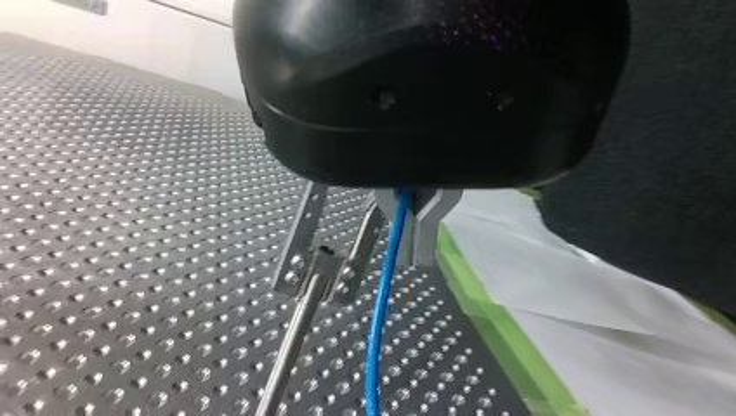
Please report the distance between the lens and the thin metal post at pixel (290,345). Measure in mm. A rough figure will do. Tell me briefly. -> Depth: 205 mm.
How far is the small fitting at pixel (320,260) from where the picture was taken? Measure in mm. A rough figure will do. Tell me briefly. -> Depth: 188 mm.
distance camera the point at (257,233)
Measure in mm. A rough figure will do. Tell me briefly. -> The depth is 439 mm.
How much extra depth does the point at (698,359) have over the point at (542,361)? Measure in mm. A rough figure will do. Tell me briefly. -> Roughly 136 mm.
